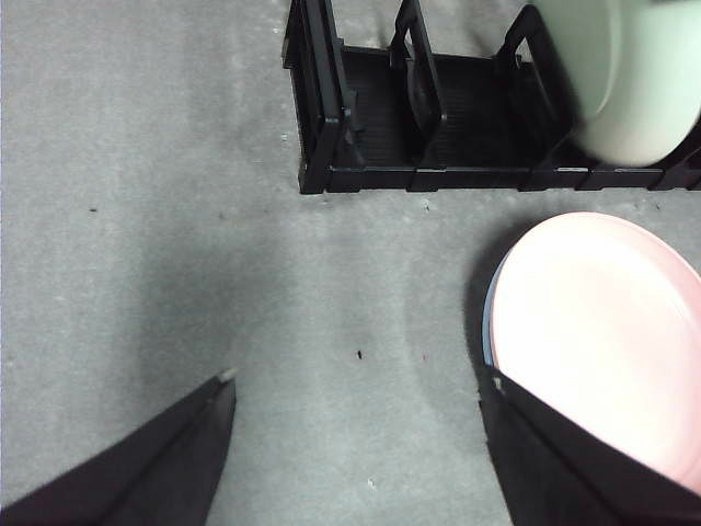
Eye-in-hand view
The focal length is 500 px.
More than 70 centimetres between the camera and the rack at [362, 144]?
[a] Yes
[b] No
Answer:
[b]
Estimate the camera's range to the spot at pixel [303, 112].
[a] 35.1 centimetres
[b] 18.8 centimetres
[c] 65.6 centimetres
Answer:
[a]
Compute the depth of the spot at pixel [190, 45] in camera coordinates.
[a] 35.9 centimetres
[b] 17.2 centimetres
Answer:
[a]
